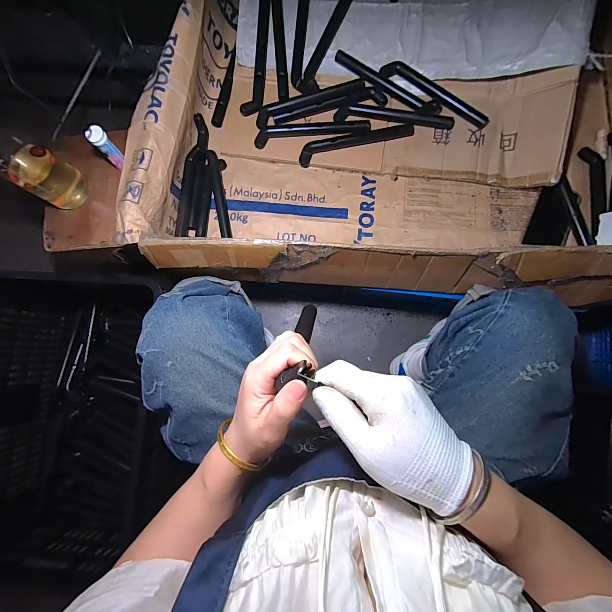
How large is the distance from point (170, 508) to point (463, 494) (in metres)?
0.272

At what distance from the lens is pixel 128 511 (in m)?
0.531

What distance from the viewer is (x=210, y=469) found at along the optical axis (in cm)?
30.4

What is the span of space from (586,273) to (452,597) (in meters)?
0.555

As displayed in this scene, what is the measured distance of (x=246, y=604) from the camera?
191mm

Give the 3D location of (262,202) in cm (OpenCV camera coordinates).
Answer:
(-9.3, -22.2, 67.9)

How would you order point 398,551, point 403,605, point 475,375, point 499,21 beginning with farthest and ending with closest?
point 499,21, point 475,375, point 398,551, point 403,605

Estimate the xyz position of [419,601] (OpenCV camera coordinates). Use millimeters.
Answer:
(70, 181, 194)

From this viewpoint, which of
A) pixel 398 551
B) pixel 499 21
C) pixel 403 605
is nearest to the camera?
pixel 403 605

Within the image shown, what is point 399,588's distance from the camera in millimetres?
202

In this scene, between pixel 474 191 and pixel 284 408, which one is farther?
pixel 474 191

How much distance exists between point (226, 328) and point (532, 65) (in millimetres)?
732

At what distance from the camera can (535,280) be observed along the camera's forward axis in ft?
1.831

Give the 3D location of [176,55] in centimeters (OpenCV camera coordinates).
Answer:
(-23.5, -45.7, 57.6)

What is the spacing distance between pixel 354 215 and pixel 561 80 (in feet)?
1.431

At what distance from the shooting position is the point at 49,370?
2.520 ft

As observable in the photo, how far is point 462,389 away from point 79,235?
788mm

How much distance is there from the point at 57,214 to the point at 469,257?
831 millimetres

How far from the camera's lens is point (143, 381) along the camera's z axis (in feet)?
1.374

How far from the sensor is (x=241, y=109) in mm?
678

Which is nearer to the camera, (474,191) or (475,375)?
(475,375)

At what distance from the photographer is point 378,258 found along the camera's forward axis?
558mm

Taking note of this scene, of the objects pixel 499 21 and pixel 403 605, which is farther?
pixel 499 21
